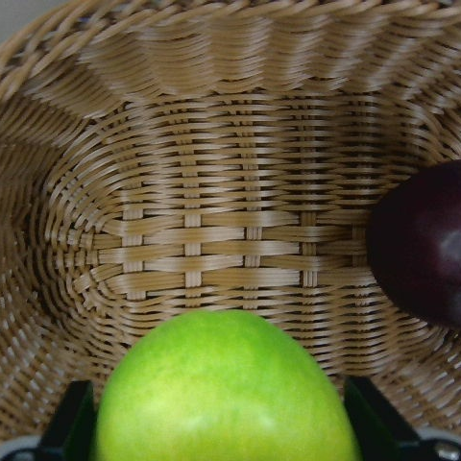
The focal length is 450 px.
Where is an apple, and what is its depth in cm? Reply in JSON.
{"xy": [216, 386], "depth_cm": 11.8}
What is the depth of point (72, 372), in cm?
25.5
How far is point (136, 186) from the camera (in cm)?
24.5
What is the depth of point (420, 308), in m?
0.212
